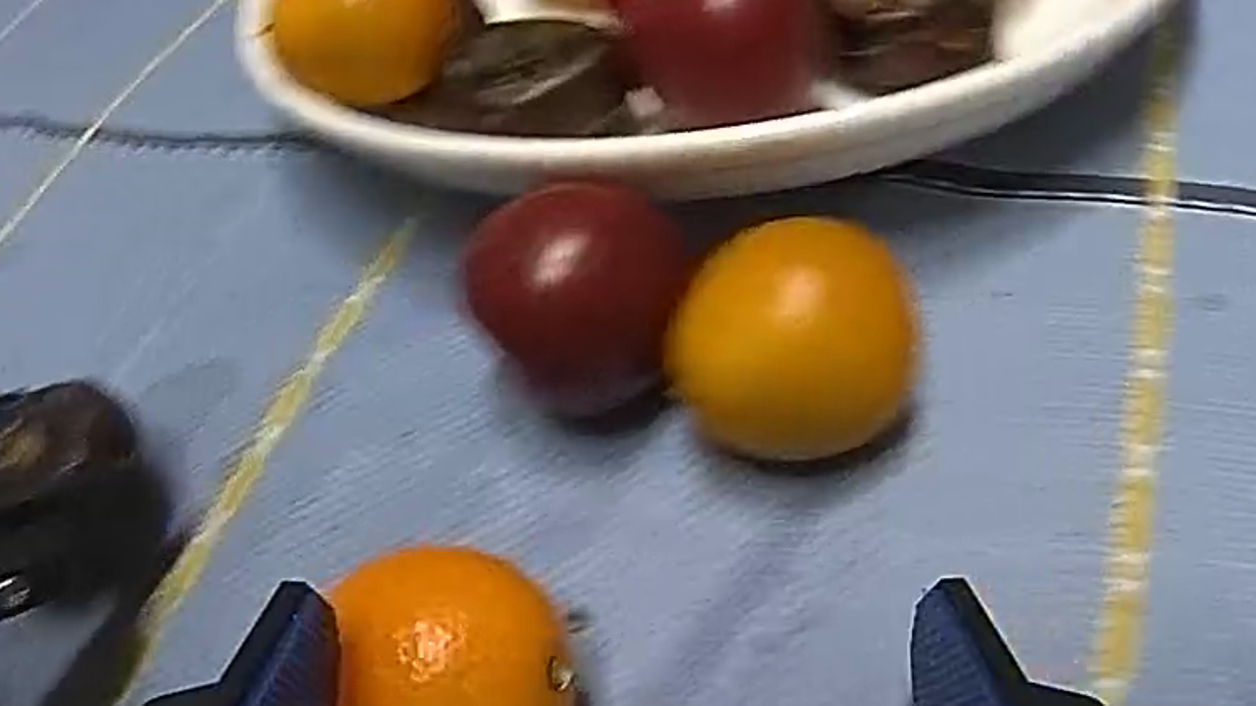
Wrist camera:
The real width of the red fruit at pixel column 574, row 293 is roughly 3.5 cm.
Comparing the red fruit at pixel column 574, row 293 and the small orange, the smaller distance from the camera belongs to the small orange.
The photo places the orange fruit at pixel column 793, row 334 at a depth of 14.5 cm.
